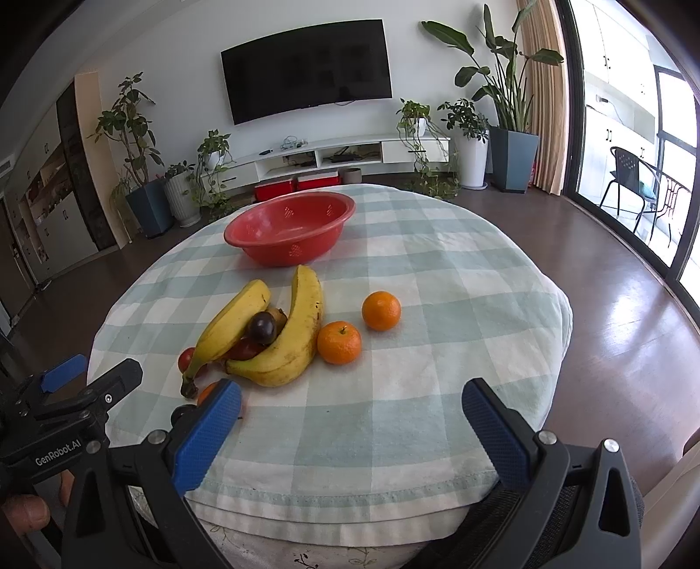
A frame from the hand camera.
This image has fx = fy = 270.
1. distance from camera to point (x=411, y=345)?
Its depth is about 9.3in.
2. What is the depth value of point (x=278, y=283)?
13.2in or so.
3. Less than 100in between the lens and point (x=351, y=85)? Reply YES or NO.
YES.
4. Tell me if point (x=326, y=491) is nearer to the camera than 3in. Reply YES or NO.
NO.
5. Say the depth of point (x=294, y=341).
It's about 8.5in away.
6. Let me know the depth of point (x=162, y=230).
I'd say 82.1in.
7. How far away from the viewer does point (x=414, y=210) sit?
Close to 18.5in.
